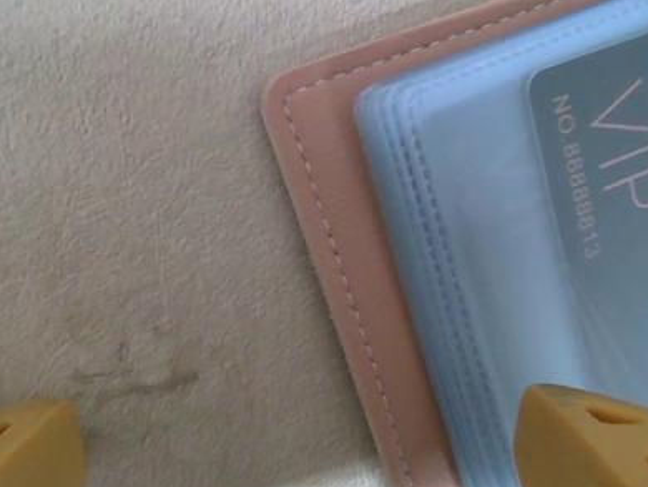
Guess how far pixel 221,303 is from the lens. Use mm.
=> 98 mm
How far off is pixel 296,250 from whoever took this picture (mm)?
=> 100 mm
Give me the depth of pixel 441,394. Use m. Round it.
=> 0.11 m
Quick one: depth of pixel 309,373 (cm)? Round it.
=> 10 cm
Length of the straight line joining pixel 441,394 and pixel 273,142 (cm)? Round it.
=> 5 cm
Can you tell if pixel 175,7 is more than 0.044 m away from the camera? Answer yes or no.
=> yes
